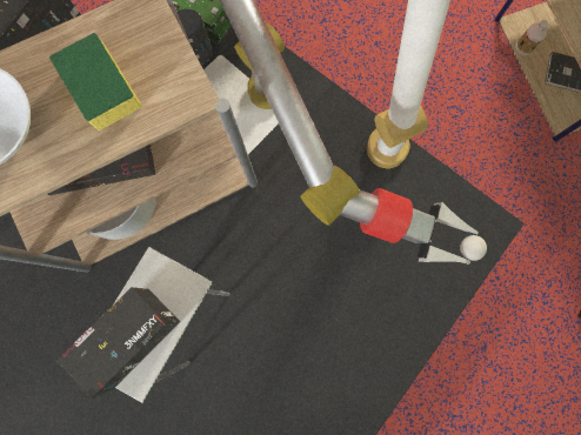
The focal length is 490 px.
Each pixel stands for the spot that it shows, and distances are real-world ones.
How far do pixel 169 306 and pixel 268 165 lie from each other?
44.1cm

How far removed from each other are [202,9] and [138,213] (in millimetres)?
462

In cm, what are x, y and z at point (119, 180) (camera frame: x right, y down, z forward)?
(-28.8, -6.3, 84.5)

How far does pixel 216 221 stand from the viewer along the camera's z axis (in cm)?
105.9

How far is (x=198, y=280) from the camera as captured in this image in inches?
29.30

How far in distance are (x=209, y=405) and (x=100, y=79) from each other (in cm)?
66.6

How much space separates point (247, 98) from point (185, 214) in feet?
0.973

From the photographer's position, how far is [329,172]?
722mm

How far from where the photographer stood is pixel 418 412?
1610 millimetres

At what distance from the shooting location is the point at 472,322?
1.657 meters

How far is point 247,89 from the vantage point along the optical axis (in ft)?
3.637

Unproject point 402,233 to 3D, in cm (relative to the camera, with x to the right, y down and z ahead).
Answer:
(17.3, 2.5, 74.0)

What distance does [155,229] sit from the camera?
1045mm

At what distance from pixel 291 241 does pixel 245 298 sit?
0.152m

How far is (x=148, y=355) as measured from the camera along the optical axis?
2.384 feet

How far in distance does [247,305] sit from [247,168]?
0.293 m

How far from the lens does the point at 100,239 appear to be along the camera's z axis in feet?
3.426

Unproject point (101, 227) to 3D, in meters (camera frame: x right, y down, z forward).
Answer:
(-0.393, 0.021, 1.045)
